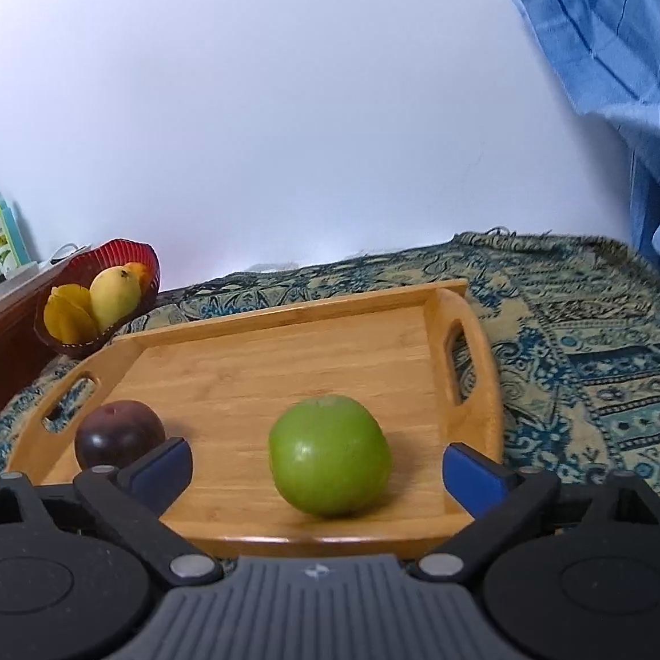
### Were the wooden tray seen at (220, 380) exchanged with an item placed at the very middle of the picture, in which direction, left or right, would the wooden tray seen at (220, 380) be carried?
Right.

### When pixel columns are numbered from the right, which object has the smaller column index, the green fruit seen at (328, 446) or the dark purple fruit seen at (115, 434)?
The green fruit.

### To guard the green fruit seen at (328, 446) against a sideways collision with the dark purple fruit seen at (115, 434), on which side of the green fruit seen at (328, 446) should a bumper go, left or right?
Left.

